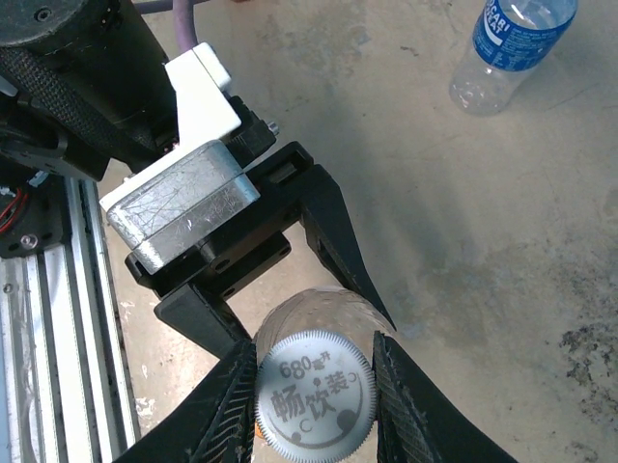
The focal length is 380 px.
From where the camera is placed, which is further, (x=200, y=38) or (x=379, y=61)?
(x=200, y=38)

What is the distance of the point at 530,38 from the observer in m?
0.285

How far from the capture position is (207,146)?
11.7 cm

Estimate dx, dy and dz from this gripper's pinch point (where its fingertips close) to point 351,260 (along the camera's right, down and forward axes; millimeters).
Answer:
(18, -18, 77)

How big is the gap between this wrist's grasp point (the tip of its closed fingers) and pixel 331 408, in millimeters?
13

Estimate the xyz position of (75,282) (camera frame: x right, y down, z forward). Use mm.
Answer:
(-233, 53, 375)

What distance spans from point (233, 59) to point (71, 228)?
254 millimetres

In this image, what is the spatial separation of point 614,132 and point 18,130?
0.493 m

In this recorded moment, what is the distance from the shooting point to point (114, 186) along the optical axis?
39.8 centimetres

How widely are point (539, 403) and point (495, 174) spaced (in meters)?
0.209

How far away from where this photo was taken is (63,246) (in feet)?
1.261

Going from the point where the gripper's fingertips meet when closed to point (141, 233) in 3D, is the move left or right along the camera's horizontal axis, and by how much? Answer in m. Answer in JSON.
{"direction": "left", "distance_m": 0.051}

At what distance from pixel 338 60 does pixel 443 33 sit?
0.122 metres

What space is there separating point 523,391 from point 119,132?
1.165ft

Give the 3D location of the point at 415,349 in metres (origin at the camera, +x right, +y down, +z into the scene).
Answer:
(0.094, 0.106, 0.333)

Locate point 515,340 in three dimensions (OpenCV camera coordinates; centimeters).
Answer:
(18.1, 9.8, 32.9)

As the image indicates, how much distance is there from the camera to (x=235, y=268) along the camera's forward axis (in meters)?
0.200

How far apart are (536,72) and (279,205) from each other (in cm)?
37.2

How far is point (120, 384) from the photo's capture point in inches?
13.61

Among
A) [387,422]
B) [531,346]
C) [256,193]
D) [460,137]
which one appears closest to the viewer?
[387,422]

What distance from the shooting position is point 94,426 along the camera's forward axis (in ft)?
1.105

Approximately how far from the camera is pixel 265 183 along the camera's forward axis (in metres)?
0.182

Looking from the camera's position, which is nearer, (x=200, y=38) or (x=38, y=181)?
(x=38, y=181)

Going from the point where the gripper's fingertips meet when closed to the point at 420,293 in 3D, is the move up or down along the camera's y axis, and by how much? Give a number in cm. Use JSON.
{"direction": "down", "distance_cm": 2.6}

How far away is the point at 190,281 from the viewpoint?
171mm

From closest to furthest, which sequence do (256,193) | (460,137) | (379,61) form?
(256,193), (460,137), (379,61)

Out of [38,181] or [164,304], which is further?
[38,181]
